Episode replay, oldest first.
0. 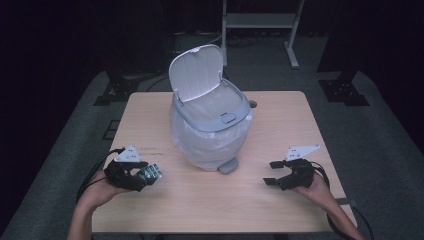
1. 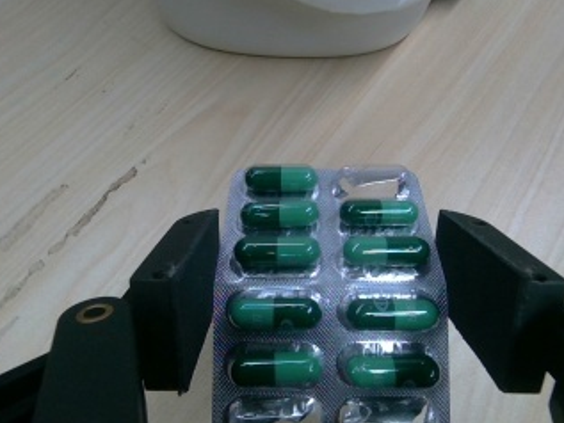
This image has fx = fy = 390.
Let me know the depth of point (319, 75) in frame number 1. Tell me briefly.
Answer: 235 mm or so.
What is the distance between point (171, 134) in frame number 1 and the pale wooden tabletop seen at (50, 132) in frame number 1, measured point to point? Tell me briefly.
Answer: Straight line: 70 mm.
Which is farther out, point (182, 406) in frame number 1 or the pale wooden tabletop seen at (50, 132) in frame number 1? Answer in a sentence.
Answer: The farther one is the pale wooden tabletop seen at (50, 132) in frame number 1.
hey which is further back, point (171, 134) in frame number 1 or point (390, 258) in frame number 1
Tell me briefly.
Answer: point (171, 134) in frame number 1
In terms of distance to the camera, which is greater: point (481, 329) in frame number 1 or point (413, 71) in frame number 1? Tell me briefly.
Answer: Point (413, 71) in frame number 1.
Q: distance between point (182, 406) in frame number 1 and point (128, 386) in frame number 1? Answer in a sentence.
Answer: The distance is about 135 mm.
